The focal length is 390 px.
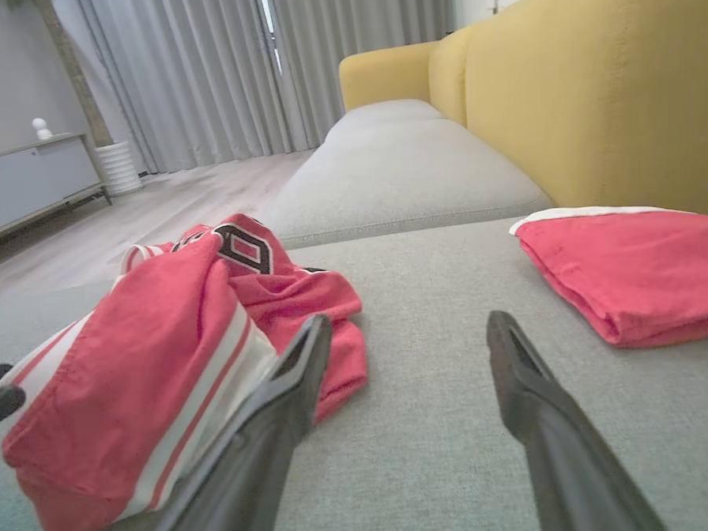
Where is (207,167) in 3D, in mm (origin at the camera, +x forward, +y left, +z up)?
(3788, 1313, 885)

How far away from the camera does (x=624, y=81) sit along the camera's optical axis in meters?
0.493

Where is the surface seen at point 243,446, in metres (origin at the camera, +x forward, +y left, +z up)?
(0.068, 0.019, -0.032)

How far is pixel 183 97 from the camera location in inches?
144.64

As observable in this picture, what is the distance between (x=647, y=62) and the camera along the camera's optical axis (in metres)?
0.473

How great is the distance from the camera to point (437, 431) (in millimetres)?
202

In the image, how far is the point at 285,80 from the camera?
139.21 inches

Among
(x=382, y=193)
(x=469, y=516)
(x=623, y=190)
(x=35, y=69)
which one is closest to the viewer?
(x=469, y=516)

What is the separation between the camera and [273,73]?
353.0 centimetres

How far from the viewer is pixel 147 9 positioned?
134.42 inches

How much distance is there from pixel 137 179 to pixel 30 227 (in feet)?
2.648

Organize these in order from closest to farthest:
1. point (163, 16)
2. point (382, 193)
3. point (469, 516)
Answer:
point (469, 516), point (382, 193), point (163, 16)

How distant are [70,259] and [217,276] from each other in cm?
215.3

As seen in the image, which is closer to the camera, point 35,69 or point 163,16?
point 35,69

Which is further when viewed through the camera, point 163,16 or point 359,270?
point 163,16

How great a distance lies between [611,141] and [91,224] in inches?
111.44

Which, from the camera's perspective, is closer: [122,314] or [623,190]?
[122,314]

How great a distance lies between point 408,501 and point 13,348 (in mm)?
400

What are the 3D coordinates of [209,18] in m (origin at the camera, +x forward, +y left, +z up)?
(3.399, 1.155, 1.987)

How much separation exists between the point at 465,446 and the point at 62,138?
10.465ft

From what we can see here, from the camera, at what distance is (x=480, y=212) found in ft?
2.063

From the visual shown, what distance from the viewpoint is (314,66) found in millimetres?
3469

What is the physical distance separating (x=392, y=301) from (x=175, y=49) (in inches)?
156.42
